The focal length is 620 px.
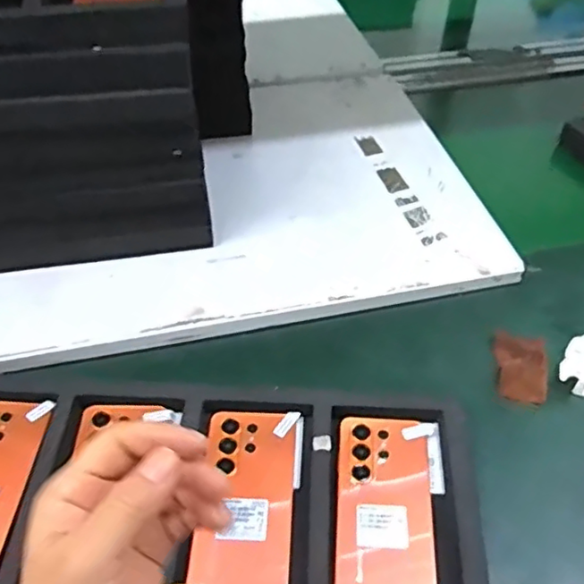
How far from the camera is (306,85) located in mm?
961

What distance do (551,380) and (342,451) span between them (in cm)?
23.3

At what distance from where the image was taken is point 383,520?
1.602 ft

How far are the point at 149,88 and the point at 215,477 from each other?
424 millimetres

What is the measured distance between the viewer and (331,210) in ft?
2.505

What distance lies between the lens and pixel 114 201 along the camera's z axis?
682mm

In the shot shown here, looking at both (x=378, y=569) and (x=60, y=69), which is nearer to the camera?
(x=378, y=569)

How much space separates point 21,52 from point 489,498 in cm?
55.3

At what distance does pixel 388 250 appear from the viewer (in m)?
0.711

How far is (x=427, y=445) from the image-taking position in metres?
0.542

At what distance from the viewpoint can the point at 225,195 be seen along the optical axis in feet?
2.543

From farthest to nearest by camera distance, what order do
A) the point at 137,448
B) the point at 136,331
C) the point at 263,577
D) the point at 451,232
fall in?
the point at 451,232 > the point at 136,331 > the point at 263,577 > the point at 137,448

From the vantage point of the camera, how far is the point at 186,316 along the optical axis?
2.115ft

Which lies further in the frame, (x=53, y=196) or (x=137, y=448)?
(x=53, y=196)

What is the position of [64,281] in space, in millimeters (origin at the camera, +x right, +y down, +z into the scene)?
(-245, -9, 684)

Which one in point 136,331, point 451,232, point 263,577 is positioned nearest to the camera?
point 263,577

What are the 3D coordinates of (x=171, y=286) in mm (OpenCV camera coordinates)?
(-130, -4, 679)

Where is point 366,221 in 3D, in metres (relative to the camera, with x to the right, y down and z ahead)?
(0.088, -0.081, 0.749)

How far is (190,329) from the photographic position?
2.076 ft

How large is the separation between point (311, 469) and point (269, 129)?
52.0 centimetres

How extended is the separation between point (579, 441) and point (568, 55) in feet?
2.690

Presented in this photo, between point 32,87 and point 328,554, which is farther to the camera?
point 32,87

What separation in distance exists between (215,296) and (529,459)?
35.3cm
